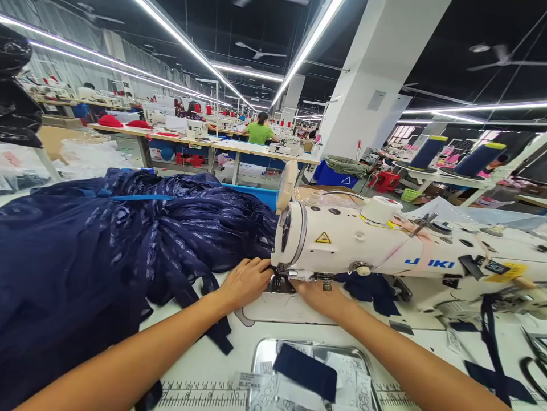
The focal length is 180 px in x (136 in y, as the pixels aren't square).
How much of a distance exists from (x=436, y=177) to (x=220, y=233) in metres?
0.642

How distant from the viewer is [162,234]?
0.323 m

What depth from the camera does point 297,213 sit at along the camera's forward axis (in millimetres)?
230

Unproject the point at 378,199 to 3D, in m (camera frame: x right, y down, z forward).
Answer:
(0.145, -0.012, 0.250)

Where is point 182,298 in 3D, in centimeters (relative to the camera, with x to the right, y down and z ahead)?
(-14.8, 20.1, 29.7)

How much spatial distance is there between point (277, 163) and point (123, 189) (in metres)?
1.961

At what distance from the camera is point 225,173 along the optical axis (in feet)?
9.010

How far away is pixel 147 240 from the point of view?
0.917 ft

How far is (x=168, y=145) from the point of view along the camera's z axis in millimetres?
1842

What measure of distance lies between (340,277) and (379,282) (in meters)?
0.100

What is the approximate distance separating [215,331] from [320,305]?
0.562 feet

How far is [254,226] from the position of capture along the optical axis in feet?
1.481

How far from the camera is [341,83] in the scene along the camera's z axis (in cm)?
232.1

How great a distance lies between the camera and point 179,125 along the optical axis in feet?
5.718

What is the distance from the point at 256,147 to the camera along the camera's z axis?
6.328 feet

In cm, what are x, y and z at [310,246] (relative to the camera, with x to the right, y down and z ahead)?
(4.5, 6.5, 21.7)

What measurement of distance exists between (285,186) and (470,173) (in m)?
0.597

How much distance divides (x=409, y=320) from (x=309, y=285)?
228mm
